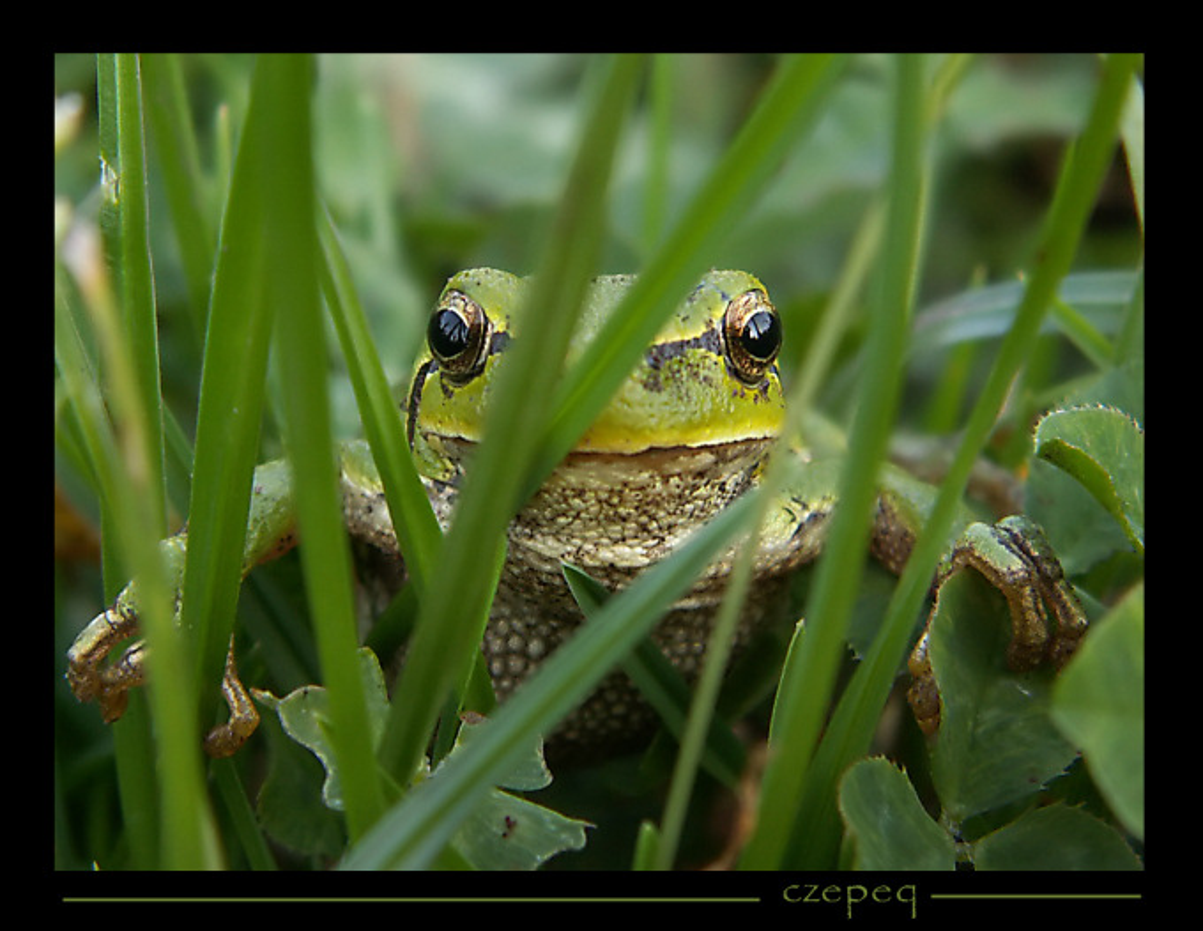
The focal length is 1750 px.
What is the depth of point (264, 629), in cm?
9.1
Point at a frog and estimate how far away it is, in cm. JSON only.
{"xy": [612, 508], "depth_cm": 9.1}
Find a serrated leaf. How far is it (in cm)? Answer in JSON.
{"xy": [494, 811], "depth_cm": 7.6}
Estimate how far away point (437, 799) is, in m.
0.066
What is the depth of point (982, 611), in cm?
8.9
